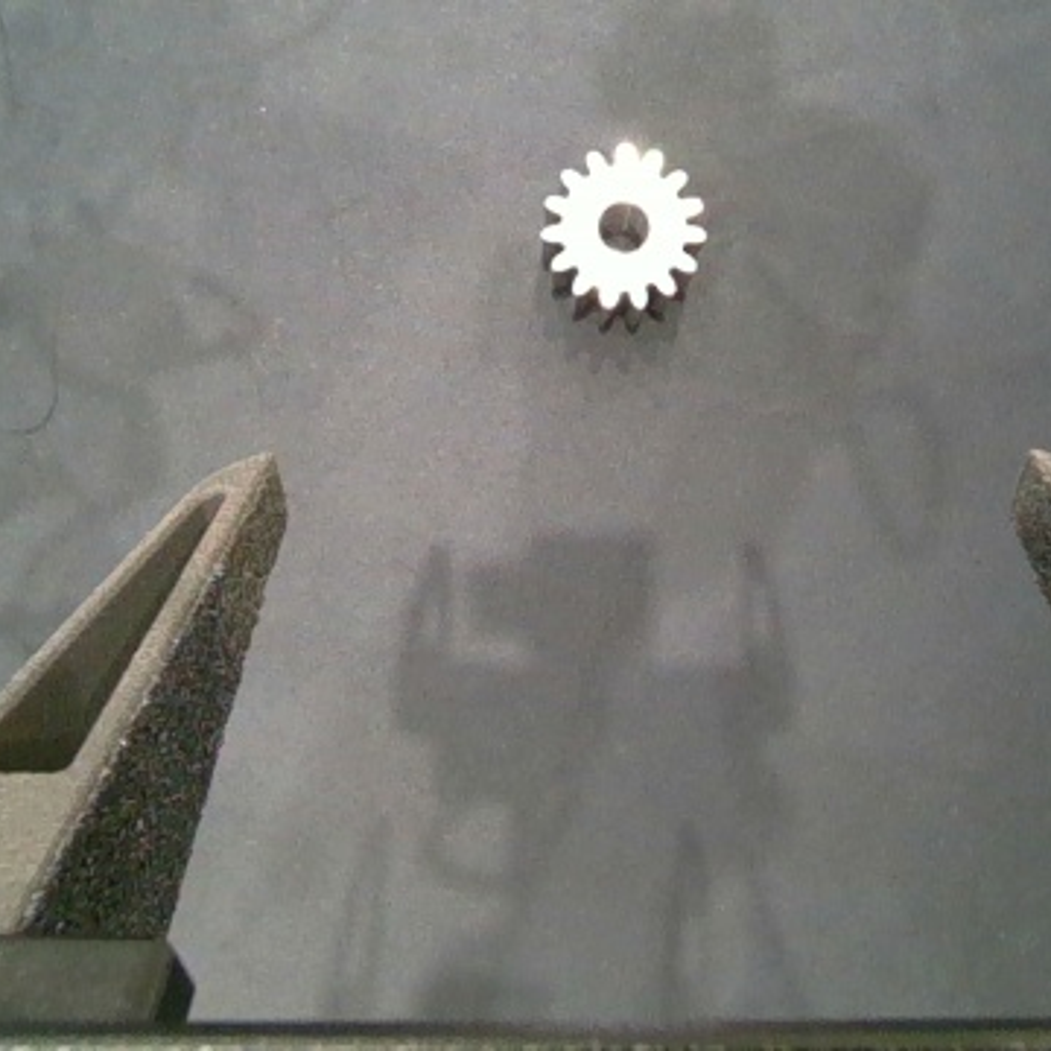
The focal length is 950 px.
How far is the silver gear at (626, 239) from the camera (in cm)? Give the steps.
True size ≈ 4.9 cm
Endpoints: (601, 153), (647, 307)
Size in the image = √((647 - 601)² + (307 - 153)²) = 161 px
Depth = focal length × true size / size in the image = 950 × 4.9 / 161 = 28.9 cm
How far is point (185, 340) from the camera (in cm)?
31.6
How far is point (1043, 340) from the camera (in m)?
0.319
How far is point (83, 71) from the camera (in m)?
0.316
